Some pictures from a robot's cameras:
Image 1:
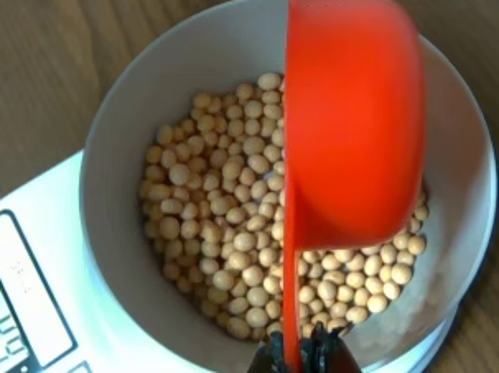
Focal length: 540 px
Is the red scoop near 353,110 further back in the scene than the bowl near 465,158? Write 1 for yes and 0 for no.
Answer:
0
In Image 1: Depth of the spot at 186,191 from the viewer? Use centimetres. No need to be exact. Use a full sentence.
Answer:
The image puts the spot at 186,191 at a depth of 19 centimeters.
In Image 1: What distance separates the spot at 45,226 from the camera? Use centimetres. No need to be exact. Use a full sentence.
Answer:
Seen from the camera, the spot at 45,226 lies at a depth of 23 centimeters.
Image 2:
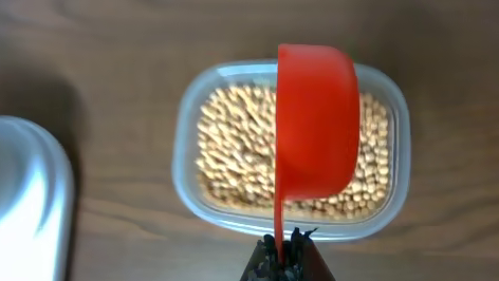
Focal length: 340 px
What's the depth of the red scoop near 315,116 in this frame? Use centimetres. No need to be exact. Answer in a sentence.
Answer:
The camera's distance to the red scoop near 315,116 comes out to 10 centimeters.
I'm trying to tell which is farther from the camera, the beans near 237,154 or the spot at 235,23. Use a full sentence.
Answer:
Looking at the beans near 237,154 and the spot at 235,23, the one further back is the spot at 235,23.
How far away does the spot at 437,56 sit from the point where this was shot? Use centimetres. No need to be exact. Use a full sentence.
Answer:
The camera is separated from the spot at 437,56 by 28 centimeters.
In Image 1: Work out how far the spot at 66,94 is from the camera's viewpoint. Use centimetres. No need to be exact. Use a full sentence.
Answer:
Measured from the camera, the spot at 66,94 is 27 centimeters away.
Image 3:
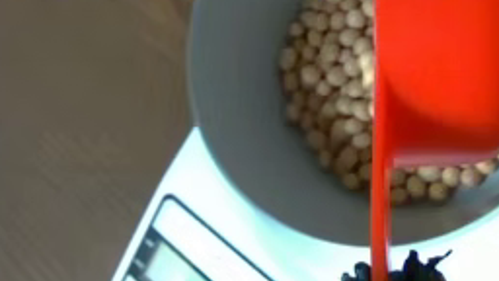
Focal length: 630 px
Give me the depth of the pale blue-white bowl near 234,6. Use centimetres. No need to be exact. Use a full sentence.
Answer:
The scene depth at the pale blue-white bowl near 234,6 is 21 centimeters.
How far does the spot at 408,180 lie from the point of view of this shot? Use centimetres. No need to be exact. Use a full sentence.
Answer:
Looking through the camera, the spot at 408,180 is about 19 centimeters away.
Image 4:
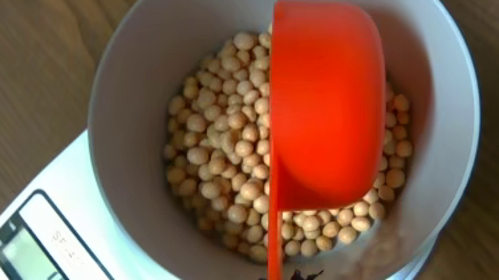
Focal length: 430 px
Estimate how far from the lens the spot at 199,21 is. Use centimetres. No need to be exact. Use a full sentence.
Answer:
The spot at 199,21 has a depth from the camera of 17 centimeters.
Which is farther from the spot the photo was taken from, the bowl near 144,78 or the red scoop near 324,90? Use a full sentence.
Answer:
Comparing the red scoop near 324,90 and the bowl near 144,78, the more distant object is the bowl.
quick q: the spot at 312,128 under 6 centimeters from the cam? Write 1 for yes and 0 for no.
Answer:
0
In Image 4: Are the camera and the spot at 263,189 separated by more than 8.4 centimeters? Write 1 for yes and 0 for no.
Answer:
1
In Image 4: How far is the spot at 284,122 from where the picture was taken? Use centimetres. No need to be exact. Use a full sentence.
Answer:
The spot at 284,122 has a depth from the camera of 10 centimeters.
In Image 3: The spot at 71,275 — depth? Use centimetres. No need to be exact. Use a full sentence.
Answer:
Relative to the camera, the spot at 71,275 sits at a depth of 32 centimeters.
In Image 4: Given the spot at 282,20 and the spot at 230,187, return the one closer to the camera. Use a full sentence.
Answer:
Looking at the spot at 282,20 and the spot at 230,187, the camera sits closer to the spot at 282,20.
